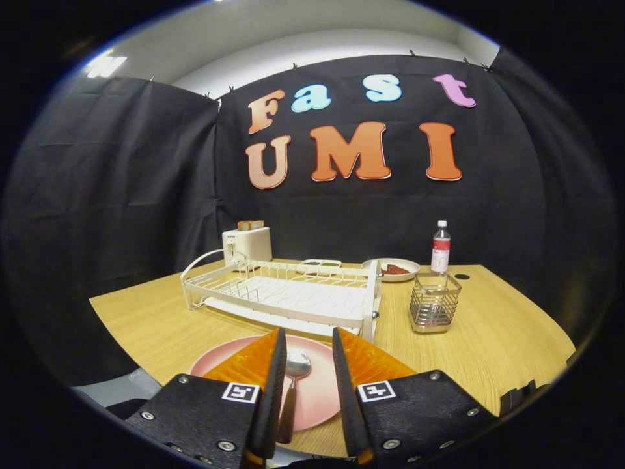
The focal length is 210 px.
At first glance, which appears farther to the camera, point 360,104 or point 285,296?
point 360,104

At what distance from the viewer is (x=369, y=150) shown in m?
0.799

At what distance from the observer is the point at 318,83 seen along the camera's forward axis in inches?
33.06

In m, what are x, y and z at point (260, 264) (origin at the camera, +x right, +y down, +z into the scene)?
(-0.146, 0.094, 0.575)

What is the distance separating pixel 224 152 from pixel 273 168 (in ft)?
1.320

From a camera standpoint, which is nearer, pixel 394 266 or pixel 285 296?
pixel 285 296

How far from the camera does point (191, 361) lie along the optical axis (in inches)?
8.71

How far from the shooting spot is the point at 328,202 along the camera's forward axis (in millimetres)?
901

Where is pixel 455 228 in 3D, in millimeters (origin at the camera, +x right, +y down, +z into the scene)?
(557, -34, 698)

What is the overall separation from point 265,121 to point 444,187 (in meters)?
0.955

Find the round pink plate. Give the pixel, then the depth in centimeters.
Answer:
[319, 397], 16.2 centimeters

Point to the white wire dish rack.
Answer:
[281, 296]

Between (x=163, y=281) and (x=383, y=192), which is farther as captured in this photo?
(x=383, y=192)

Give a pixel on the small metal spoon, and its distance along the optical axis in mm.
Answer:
(293,384), 183 mm

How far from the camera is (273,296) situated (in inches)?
18.57

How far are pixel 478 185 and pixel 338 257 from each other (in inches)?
27.52

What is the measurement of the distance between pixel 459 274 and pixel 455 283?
1.098 feet

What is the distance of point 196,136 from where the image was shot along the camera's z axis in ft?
3.337

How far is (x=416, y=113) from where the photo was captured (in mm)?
688

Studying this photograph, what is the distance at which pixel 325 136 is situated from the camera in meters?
0.867
